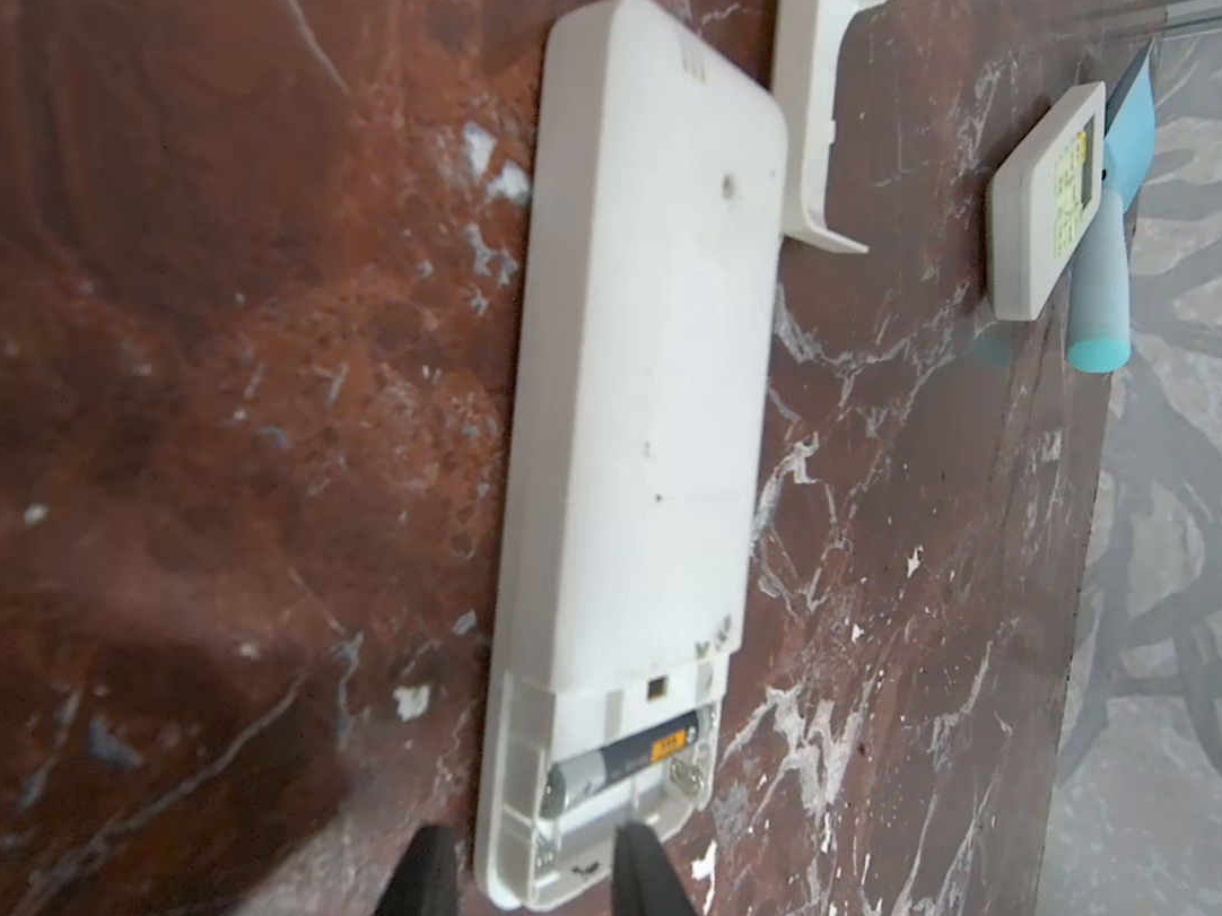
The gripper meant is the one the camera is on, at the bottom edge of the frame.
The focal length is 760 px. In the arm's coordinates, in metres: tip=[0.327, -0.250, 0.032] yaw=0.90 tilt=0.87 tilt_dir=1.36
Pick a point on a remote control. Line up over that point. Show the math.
Remote control: at (638, 419)
Going straight down, the gripper lands at: (411, 799)
Gap right in the image ≈ 0.027 m
Gap up in the image ≈ 0.051 m
Image right, in the arm's axes = (cos(yaw), sin(yaw)) = (cos(0.90), sin(0.90)) = (0.622, 0.783)
Image up, in the arm's axes = (-sin(yaw), cos(yaw)) = (-0.783, 0.622)
Move = gap right × image right + gap up × image up = 0.027 × (0.622, 0.783) + 0.051 × (-0.783, 0.622) = (-0.023, 0.053) m
New position = tip + move = (0.327, -0.250) + (-0.023, 0.053) = (0.304, -0.197) m
Length of the move = √((-0.023)² + 0.053²) = 0.058 m
Lined up to begin with (within 0.02 m)? 0.058 ≥ 0.02, so no
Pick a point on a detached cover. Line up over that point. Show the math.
Detached cover: at (825, 103)
Going straight down, the gripper lands at: (411, 799)
Gap right in the image ≈ 0.107 m
Gap up in the image ≈ 0.110 m
Image right, in the arm's axes = (cos(yaw), sin(yaw)) = (cos(0.90), sin(0.90)) = (0.622, 0.783)
Image up, in the arm's axes = (-sin(yaw), cos(yaw)) = (-0.783, 0.622)
Move = gap right × image right + gap up × image up = 0.107 × (0.622, 0.783) + 0.110 × (-0.783, 0.622) = (-0.020, 0.152) m
New position = tip + move = (0.327, -0.250) + (-0.020, 0.152) = (0.307, -0.098) m
Length of the move = √((-0.020)² + 0.152²) = 0.153 m
Lined up to begin with (within 0.02 m)? 0.153 ≥ 0.02, so no
